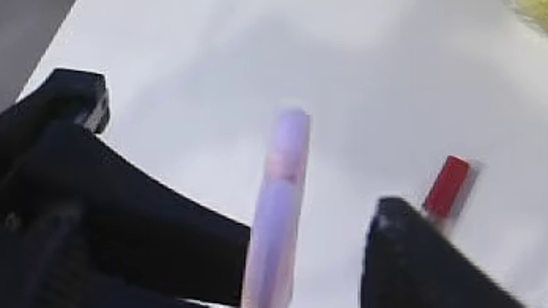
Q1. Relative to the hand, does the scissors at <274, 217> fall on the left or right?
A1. The scissors at <274, 217>? right.

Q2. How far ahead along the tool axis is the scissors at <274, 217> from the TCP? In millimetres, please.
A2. Around 24 mm forward.

